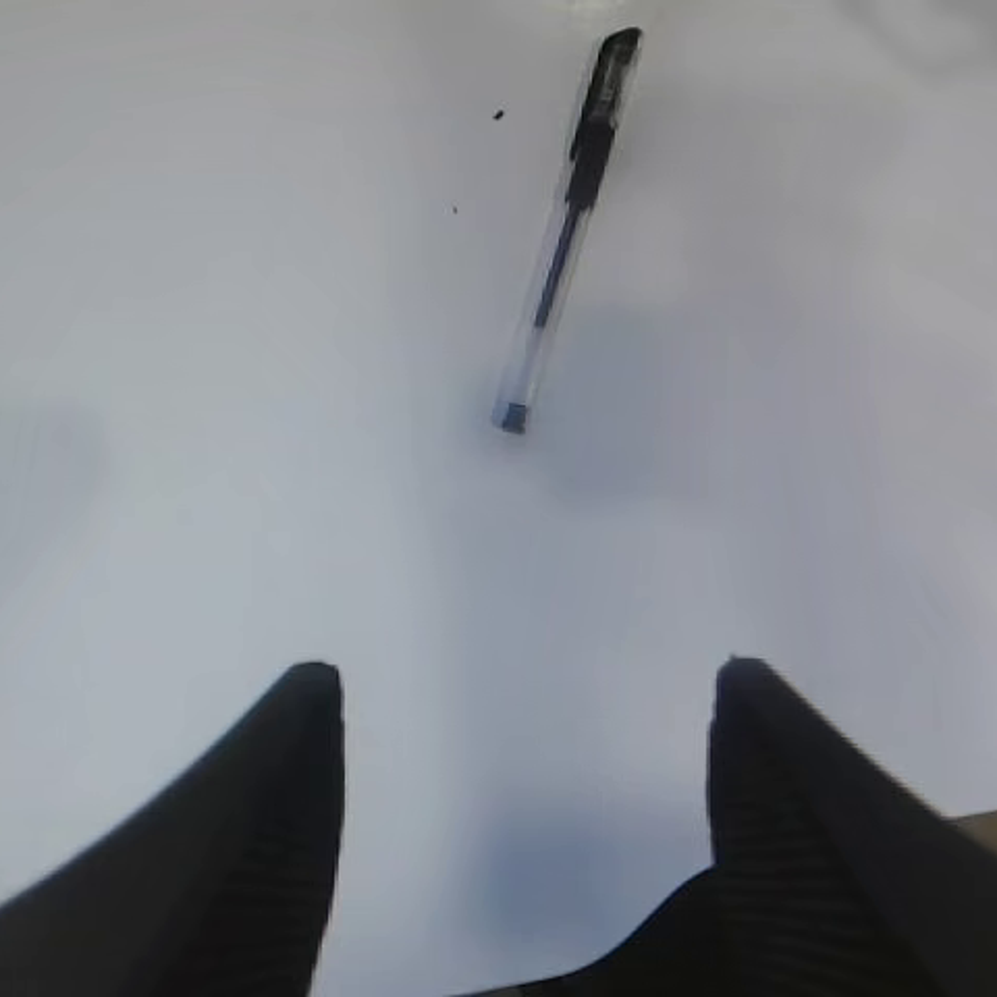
From the fingertips, the distance to the pen at x=599, y=119 comes to 279 millimetres.
